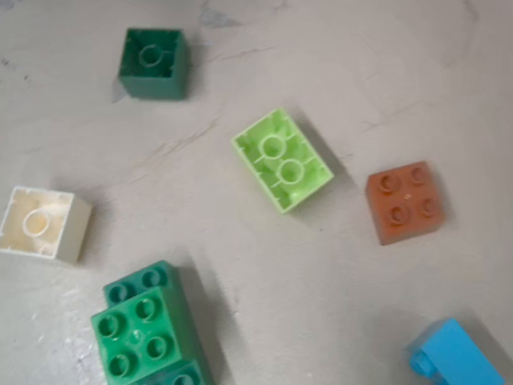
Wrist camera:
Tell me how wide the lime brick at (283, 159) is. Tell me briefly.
Measured across, the lime brick at (283, 159) comes to 0.046 m.
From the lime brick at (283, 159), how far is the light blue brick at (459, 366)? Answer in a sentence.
Measured in 3D, the distance from the lime brick at (283, 159) to the light blue brick at (459, 366) is 0.123 m.
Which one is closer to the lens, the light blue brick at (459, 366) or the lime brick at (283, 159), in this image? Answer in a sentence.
Checking the light blue brick at (459, 366) against the lime brick at (283, 159), the one with less depth is the light blue brick.
